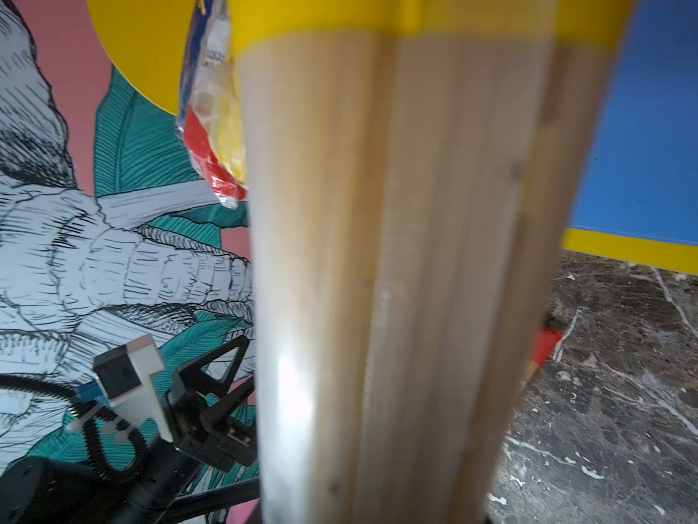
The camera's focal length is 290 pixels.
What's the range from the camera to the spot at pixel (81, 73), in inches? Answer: About 18.2in from the camera.
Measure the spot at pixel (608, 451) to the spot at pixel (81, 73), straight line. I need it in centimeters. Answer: Somewhere around 84.9cm.
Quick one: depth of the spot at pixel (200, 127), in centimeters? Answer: It's 19.0cm away.
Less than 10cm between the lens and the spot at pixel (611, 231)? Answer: no
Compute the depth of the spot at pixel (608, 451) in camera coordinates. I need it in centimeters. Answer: 31.9cm from the camera.
